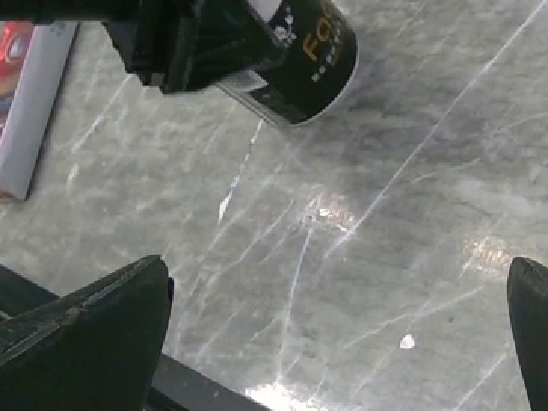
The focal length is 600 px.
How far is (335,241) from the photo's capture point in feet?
1.297

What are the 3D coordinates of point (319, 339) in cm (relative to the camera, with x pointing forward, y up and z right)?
(38.1, -8.6, 2.9)

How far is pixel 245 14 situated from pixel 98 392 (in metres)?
0.245

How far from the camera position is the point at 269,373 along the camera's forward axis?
39.3cm

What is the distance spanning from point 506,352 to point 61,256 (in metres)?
0.384

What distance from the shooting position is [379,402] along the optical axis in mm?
347

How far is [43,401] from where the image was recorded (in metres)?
0.098

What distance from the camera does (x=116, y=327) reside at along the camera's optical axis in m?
0.124

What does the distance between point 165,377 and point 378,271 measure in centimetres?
17.8

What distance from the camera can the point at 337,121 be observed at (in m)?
0.425

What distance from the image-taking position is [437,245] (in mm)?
356

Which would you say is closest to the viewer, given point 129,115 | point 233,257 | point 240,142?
point 233,257

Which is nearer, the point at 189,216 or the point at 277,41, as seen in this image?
the point at 277,41

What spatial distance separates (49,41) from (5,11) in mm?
364

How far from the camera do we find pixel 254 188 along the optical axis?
1.467 feet

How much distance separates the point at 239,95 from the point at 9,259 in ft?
0.981

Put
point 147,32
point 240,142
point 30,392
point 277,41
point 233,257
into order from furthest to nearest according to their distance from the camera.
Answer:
point 240,142
point 233,257
point 277,41
point 147,32
point 30,392

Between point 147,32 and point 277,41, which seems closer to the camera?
point 147,32

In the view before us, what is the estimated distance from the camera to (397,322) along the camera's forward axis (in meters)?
0.355

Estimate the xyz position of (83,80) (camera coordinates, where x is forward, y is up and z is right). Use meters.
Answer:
(0.601, 0.121, -0.182)

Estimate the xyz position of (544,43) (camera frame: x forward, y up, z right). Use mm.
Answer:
(357, 104, 172)

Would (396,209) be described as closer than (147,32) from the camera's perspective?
No

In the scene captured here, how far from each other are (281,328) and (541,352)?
0.291 meters
